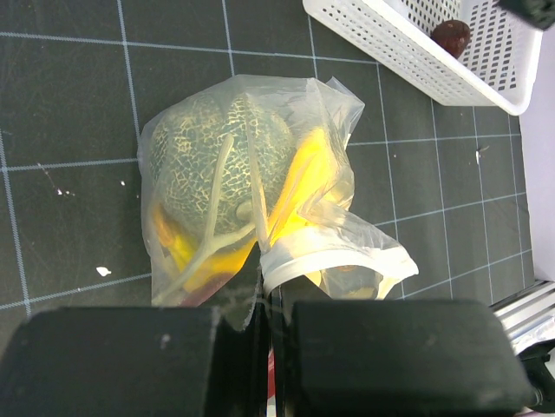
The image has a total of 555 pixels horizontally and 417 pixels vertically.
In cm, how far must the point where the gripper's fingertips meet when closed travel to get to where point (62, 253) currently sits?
22.5

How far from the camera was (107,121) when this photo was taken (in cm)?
30.3

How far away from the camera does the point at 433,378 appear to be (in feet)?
0.097

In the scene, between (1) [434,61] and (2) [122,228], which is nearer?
(2) [122,228]

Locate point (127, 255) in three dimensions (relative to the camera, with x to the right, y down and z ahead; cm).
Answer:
(-13.8, 4.1, 30.9)

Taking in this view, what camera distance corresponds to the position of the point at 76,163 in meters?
0.291

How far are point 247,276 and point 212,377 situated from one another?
0.232 feet

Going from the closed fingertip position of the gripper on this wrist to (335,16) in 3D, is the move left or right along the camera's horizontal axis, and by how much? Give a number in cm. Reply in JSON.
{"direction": "right", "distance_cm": 6.5}

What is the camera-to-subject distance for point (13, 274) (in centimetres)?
26.9

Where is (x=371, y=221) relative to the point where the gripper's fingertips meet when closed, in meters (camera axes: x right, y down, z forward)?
(0.126, -0.004, 0.299)

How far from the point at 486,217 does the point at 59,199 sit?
60.7 cm

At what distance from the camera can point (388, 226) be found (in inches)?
18.25

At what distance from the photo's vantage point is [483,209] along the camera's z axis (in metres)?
0.568

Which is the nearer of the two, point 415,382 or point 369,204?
point 415,382

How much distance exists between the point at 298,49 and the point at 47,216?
1.033ft

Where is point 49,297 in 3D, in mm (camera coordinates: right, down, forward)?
(-190, 72, 280)

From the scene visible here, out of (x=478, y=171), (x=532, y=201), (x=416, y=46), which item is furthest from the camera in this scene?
(x=532, y=201)

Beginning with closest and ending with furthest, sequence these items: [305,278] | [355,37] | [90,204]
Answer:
[305,278] < [90,204] < [355,37]

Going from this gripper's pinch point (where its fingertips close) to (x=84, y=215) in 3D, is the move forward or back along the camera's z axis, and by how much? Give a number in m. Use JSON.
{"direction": "forward", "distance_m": 0.144}

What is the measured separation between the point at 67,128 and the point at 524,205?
727 millimetres

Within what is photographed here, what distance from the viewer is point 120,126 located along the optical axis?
30.8 cm

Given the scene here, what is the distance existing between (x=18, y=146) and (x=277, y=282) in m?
0.281

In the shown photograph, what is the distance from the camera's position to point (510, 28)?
0.480m

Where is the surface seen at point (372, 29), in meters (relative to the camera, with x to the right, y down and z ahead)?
(0.100, -0.191, 0.358)

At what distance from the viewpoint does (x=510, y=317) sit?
59.4 centimetres

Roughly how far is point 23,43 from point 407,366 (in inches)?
14.20

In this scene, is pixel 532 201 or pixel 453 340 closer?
pixel 453 340
